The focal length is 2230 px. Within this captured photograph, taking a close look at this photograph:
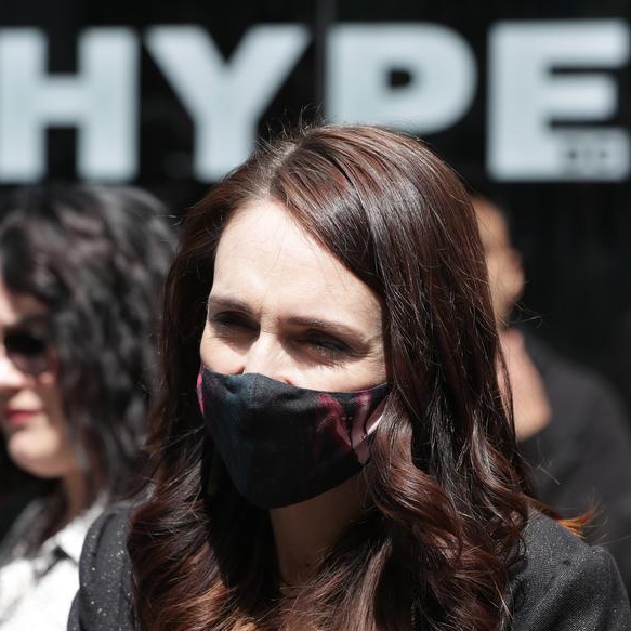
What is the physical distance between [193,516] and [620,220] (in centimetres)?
550

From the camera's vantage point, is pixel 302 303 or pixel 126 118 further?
pixel 126 118

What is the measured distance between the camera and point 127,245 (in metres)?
5.56

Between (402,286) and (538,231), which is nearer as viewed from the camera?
(402,286)

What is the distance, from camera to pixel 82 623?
394 centimetres

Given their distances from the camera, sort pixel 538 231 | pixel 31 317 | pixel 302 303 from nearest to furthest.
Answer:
pixel 302 303 < pixel 31 317 < pixel 538 231

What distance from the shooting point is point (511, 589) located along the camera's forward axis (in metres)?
3.48

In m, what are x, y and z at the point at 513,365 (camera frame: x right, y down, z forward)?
(0.62, 0.16, 7.02)

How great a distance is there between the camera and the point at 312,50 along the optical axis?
938 centimetres

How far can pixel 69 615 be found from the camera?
13.2ft

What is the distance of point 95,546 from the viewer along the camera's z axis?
4.12 metres

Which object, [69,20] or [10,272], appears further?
[69,20]

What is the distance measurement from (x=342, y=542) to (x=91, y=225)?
2065 millimetres

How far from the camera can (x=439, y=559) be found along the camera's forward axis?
343 centimetres

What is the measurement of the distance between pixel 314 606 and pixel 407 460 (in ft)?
1.05

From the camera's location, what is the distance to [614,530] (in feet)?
25.5

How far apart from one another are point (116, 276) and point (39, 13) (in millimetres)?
4572

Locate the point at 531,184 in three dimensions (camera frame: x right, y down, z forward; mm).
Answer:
(889, -538, 9156)

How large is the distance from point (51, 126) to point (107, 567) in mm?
5903

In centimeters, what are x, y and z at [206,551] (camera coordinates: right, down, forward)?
(-19, 41, 389)

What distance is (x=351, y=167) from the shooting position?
11.5ft

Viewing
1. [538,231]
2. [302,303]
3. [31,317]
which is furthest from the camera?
[538,231]

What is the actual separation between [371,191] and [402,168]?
92 millimetres
